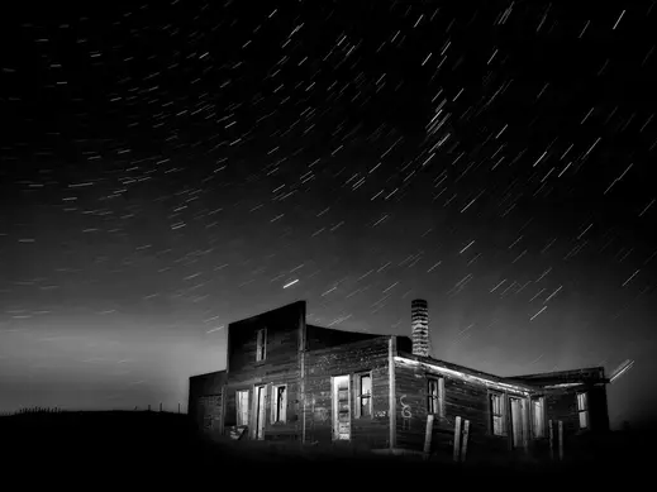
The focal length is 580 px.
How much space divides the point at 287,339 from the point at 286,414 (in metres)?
2.99

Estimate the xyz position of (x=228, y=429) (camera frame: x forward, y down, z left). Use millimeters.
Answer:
(26133, 8314, 4523)

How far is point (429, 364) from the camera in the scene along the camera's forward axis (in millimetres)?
20680

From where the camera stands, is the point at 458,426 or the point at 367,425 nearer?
the point at 458,426

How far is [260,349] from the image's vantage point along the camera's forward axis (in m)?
25.7

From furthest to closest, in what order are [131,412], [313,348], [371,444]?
1. [131,412]
2. [313,348]
3. [371,444]

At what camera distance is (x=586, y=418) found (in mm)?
27058

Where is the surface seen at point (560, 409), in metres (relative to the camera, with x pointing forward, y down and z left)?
(27.28, 7.62, -10.79)

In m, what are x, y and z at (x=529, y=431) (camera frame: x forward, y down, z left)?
(25.49, 8.12, -8.77)

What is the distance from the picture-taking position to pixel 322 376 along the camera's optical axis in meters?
21.7

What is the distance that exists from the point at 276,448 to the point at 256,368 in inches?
242

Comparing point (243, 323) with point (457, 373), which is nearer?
point (457, 373)

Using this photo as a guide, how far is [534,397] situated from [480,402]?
17.9 feet

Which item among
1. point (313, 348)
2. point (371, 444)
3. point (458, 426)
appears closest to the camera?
point (458, 426)

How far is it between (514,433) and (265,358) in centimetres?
1110

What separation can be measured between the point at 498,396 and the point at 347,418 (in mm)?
6990

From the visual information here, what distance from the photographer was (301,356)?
75.0 ft

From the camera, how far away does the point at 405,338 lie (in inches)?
1307

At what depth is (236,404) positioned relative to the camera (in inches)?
1032

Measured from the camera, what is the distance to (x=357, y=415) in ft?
65.6

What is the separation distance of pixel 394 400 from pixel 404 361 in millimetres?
1380

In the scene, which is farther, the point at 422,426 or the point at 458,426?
the point at 422,426

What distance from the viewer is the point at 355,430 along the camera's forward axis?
1987cm
